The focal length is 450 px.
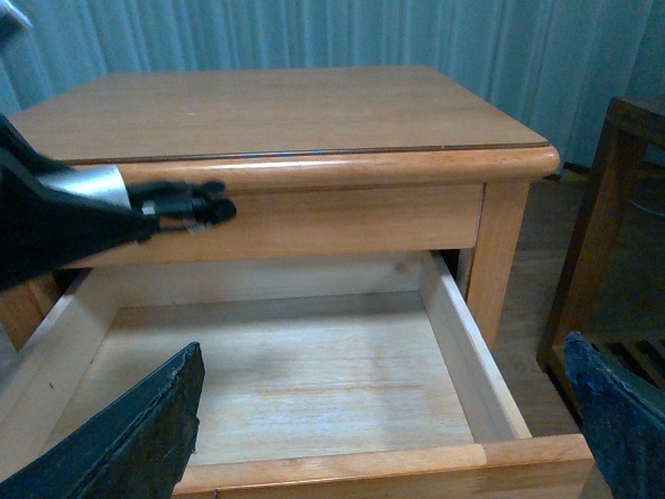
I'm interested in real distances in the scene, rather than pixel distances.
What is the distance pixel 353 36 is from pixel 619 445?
1398mm

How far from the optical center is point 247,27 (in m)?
1.244

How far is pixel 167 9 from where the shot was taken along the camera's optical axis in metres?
1.186

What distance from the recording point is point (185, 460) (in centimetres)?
9.0

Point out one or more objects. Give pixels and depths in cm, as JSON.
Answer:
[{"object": "drawer", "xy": [464, 339], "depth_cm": 35.4}, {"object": "blue curtain", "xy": [320, 26], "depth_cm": 127.9}]

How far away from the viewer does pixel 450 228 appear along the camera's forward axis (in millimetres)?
371

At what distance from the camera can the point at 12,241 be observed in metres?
0.182

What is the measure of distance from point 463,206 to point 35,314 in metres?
0.379

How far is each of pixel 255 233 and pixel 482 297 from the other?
216 mm

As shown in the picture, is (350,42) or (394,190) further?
(350,42)

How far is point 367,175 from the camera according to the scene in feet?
1.094

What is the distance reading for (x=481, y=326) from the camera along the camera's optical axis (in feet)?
1.415

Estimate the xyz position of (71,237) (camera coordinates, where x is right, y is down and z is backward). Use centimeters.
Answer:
(-11.5, -0.5, -19.8)

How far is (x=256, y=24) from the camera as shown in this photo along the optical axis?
124.3cm

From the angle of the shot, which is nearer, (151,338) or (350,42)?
(151,338)

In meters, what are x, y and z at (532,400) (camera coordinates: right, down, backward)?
(0.358, 0.272, -0.787)

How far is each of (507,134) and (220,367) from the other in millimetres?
327

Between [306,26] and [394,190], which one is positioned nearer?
[394,190]
